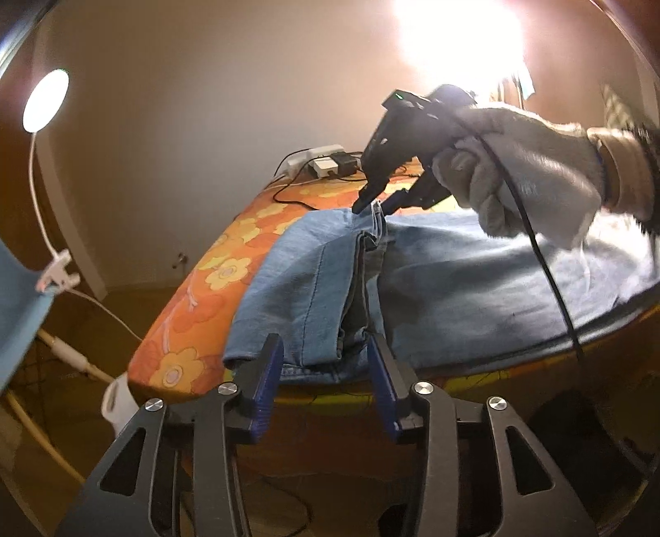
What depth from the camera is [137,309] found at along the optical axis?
90.4cm

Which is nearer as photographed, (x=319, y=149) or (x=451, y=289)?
(x=451, y=289)

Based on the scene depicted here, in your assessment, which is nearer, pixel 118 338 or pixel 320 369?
pixel 320 369

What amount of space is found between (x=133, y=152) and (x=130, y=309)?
2.356 ft

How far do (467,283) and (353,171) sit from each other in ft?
1.64

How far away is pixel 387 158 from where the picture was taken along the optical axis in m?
0.20

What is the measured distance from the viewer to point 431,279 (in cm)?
20.7

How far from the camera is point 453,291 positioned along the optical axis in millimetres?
191

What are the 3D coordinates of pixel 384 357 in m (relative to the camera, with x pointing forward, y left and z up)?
(0.090, -0.021, -0.034)

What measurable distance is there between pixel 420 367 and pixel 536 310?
112mm

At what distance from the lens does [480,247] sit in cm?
23.3

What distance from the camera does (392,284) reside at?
0.21 meters

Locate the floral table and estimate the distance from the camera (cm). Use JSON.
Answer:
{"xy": [193, 313], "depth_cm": 26.0}

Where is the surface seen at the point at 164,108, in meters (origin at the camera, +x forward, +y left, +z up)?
(0.550, 0.522, 0.514)

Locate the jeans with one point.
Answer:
(313, 289)

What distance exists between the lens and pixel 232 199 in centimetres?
73.9

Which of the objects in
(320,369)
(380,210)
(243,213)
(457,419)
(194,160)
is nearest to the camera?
(457,419)

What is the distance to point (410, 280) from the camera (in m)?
0.21

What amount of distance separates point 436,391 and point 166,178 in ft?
3.08
